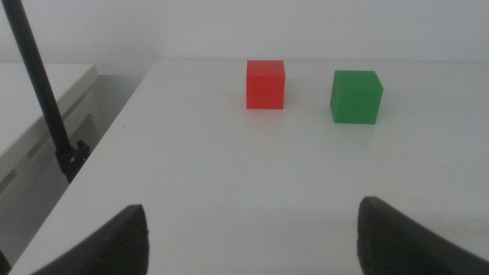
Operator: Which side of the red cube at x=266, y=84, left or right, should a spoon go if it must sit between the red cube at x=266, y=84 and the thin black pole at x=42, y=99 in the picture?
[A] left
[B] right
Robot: A
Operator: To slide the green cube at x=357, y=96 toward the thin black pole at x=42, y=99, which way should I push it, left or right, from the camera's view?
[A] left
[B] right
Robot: A
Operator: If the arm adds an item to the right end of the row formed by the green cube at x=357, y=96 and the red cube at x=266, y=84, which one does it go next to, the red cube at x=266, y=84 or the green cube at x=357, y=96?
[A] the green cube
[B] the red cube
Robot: A
